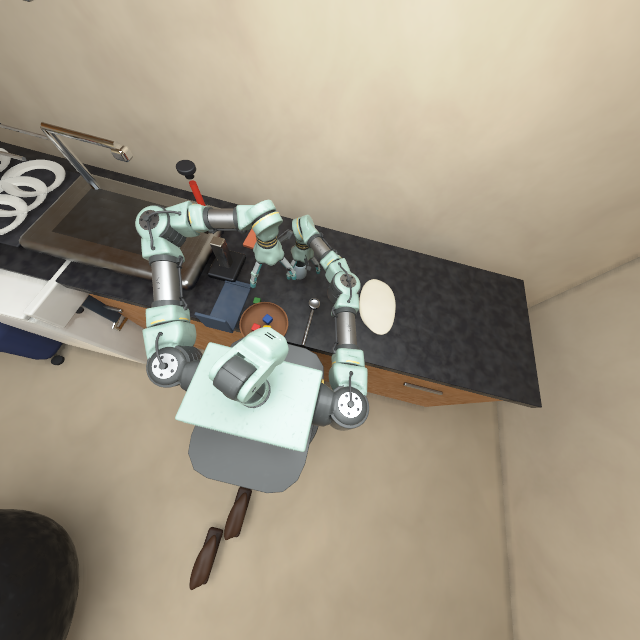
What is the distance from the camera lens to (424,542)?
152.4 cm

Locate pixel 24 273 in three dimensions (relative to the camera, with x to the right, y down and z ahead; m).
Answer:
(-1.255, -0.198, 0.995)

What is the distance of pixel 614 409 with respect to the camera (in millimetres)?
1215

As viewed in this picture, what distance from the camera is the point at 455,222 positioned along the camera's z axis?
1.342m

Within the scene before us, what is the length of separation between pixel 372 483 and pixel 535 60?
217.5 centimetres

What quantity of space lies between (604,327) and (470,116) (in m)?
1.408

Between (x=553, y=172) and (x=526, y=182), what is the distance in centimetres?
8.9

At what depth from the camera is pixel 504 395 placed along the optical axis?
1.024 meters

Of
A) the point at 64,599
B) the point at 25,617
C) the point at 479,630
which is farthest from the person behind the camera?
the point at 479,630

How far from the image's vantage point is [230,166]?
134.9 centimetres

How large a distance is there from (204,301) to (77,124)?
1378 millimetres

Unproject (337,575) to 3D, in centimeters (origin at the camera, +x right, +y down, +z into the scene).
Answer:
(10.6, 154.3, 141.5)

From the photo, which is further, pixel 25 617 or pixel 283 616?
pixel 283 616

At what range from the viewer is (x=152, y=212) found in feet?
1.877

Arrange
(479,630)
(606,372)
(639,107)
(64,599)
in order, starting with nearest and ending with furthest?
(639,107)
(64,599)
(606,372)
(479,630)

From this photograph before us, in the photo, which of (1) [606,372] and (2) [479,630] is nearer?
(1) [606,372]

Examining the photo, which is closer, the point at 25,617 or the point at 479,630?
the point at 25,617

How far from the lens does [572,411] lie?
4.577 feet

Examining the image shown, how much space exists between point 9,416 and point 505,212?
127.85 inches

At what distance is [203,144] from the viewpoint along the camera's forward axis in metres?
1.268

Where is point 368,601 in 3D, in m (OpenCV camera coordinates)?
(0.287, 1.665, 1.386)

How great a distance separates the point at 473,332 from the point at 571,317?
99.8cm

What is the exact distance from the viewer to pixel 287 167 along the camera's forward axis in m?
1.276
